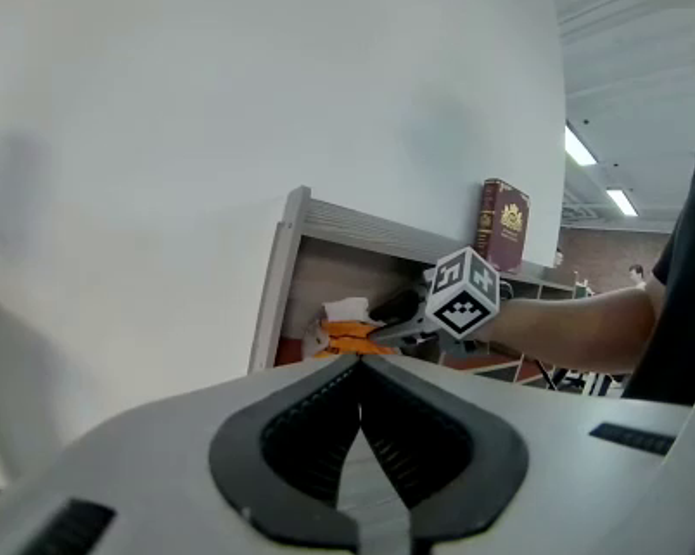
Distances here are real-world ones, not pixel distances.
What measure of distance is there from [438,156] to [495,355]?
0.53 meters

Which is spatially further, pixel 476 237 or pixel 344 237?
pixel 476 237

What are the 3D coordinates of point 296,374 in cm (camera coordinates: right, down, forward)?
(-1.9, 3.7, 10.0)

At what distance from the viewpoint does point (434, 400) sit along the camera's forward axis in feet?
0.26

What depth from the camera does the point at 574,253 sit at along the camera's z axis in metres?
4.07

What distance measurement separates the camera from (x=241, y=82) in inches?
14.05

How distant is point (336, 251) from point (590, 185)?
432.5 cm

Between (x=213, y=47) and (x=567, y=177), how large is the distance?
14.012 ft

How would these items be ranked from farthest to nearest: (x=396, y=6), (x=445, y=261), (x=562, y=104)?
(x=562, y=104)
(x=396, y=6)
(x=445, y=261)

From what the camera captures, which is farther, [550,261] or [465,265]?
[550,261]

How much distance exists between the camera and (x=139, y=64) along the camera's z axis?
282mm

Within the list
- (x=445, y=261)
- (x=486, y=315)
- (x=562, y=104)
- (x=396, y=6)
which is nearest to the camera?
(x=486, y=315)

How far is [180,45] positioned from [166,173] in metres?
0.23

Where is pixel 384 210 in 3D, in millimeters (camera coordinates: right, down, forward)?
(76, -136, 513)

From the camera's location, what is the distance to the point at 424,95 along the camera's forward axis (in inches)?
19.39

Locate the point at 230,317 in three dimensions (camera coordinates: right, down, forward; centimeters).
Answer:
(-20.4, 7.4, 44.7)

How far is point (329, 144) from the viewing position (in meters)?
0.44

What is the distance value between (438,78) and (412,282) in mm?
502

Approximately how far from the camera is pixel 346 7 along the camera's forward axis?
0.38 m

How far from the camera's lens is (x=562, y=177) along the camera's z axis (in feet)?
2.58

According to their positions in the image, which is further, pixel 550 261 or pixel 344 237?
pixel 550 261

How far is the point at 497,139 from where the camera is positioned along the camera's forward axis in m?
0.60

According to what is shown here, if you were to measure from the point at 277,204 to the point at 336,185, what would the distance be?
11.5 cm
